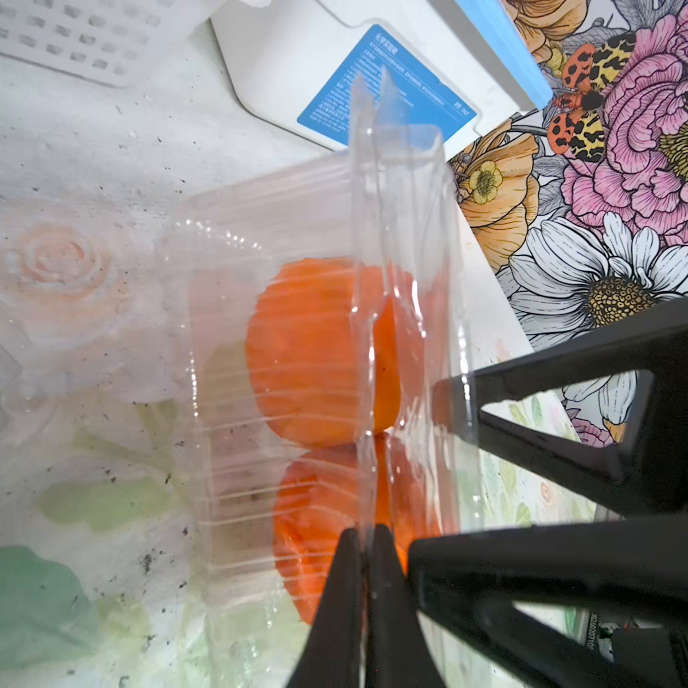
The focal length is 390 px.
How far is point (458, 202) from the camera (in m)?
0.695
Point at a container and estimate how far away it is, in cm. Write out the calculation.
Position in the image: (456, 58)
Endpoints: (231, 79), (544, 79)
Apparent size = 544 − 231 = 313 px
Real size ≈ 28.7 cm
Depth = focal length × real size / apparent size = 390 × 28.7 / 313 = 35.8 cm
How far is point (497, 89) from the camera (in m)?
0.381
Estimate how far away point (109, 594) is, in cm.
14.2
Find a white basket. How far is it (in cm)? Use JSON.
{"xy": [104, 41], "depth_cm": 20.1}
